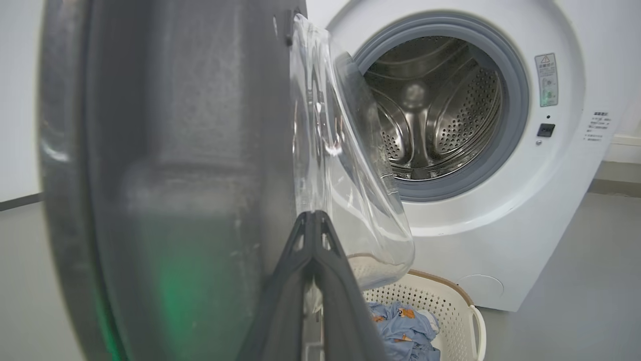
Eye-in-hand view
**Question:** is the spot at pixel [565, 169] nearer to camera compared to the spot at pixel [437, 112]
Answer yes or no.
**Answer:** yes

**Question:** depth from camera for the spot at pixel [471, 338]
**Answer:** 43.4 centimeters

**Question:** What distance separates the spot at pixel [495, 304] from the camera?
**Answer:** 56.8 centimeters

